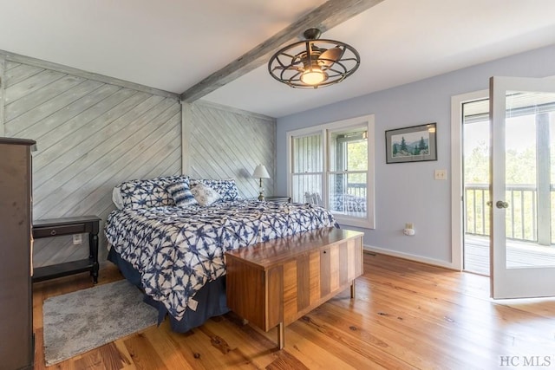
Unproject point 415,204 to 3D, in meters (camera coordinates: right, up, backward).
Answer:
(1.83, -0.25, -3.30)

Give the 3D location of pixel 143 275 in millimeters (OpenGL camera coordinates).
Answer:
(-985, -663, -1831)

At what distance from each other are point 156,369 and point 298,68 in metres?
2.29

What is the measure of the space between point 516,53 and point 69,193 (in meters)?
5.08

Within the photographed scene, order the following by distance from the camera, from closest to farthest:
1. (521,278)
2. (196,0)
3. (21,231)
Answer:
1. (21,231)
2. (196,0)
3. (521,278)

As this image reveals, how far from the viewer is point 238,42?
237cm

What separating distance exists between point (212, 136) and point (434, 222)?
3499 mm

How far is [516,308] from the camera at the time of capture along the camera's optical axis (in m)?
2.04

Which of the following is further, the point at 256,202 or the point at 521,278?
the point at 256,202

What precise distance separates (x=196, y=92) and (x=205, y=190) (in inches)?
53.7

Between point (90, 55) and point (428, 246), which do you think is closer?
point (90, 55)

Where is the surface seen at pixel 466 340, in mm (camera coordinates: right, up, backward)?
(1246, -1026, -1637)

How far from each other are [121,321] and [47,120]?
2375 millimetres

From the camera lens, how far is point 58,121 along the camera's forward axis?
2805 mm

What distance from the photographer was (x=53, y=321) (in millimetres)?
1891

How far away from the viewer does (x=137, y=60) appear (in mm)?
2686

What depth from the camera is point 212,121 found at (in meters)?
4.20

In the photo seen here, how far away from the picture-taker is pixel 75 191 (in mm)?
2924

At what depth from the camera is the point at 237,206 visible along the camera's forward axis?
9.48 ft

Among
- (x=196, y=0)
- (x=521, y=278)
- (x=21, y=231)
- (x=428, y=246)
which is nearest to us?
(x=21, y=231)

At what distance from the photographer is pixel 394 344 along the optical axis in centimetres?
161

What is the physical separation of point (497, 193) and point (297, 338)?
208 cm

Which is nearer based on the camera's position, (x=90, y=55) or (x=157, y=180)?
(x=90, y=55)
